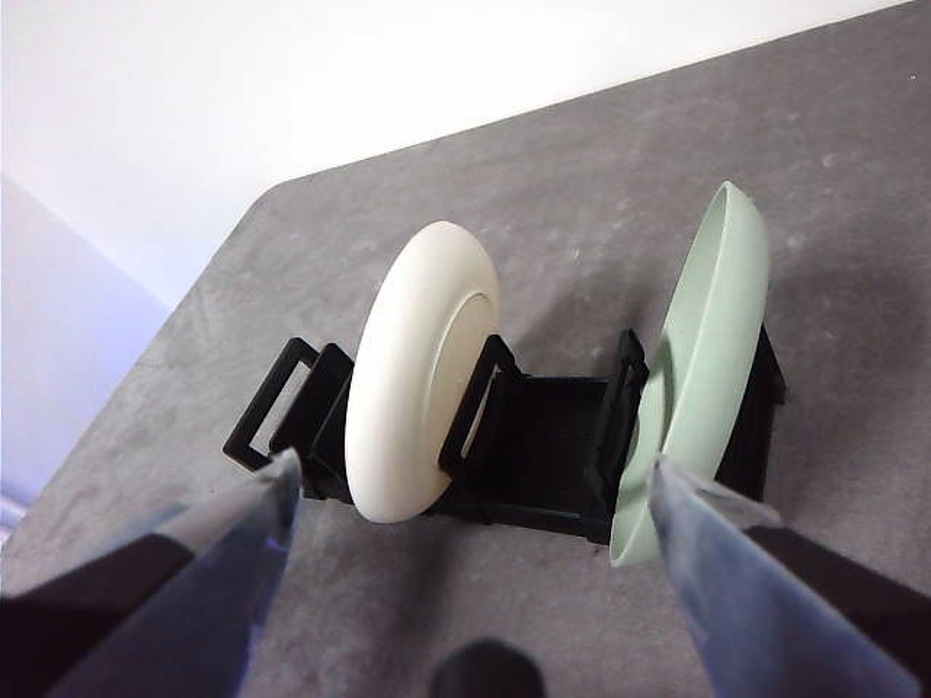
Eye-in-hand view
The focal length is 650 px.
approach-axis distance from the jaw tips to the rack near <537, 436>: 30.8cm
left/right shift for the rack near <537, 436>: 4.5cm right
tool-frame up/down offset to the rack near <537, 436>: 16.3cm down
